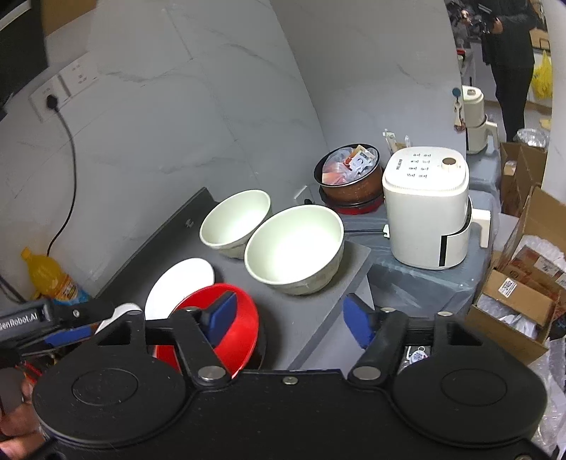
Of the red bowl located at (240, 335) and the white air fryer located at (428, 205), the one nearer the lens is the red bowl.
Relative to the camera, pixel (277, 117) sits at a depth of 0.831 metres.
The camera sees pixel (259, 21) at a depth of 0.661 metres.
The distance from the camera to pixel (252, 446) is 0.036 metres.
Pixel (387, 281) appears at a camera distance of 0.664 metres.
